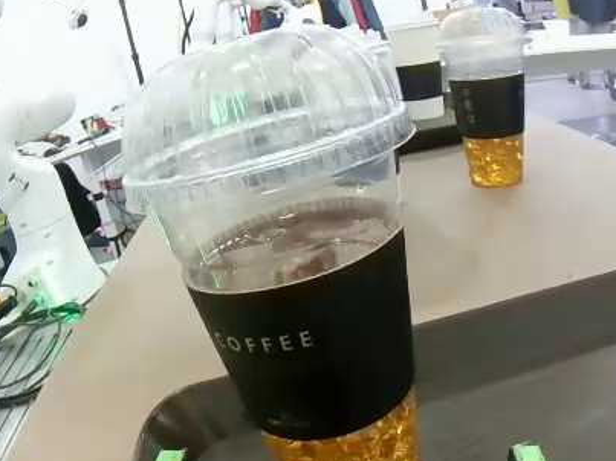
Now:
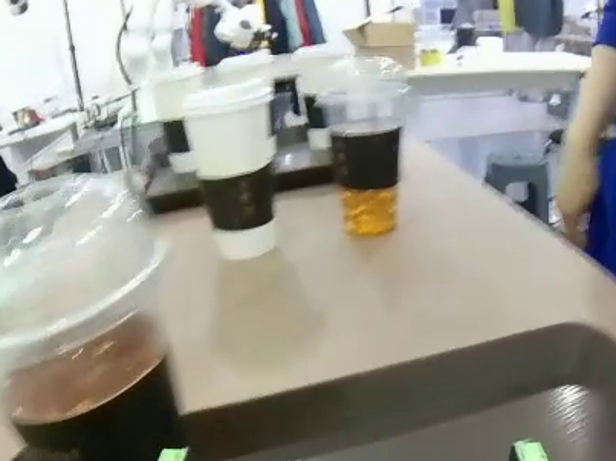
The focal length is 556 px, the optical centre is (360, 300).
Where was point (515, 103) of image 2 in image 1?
[578, 90]
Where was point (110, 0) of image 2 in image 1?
[169, 8]
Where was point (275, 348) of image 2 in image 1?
[433, 285]
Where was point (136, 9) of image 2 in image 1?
[198, 13]
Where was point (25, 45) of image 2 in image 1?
[87, 57]
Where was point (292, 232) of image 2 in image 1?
[417, 190]
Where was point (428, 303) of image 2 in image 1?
[579, 236]
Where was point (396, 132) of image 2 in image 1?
[521, 77]
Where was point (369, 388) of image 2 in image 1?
[558, 302]
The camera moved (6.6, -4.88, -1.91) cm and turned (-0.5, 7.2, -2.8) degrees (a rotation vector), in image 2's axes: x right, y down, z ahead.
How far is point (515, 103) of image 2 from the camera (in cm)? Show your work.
Same point in image 1: (578, 90)
Lens distortion: too large to triangulate
Estimated depth: about 524.3 cm
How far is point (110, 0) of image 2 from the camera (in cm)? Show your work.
Same point in image 1: (169, 8)
Lens distortion: too large to triangulate
Estimated depth: about 236.3 cm
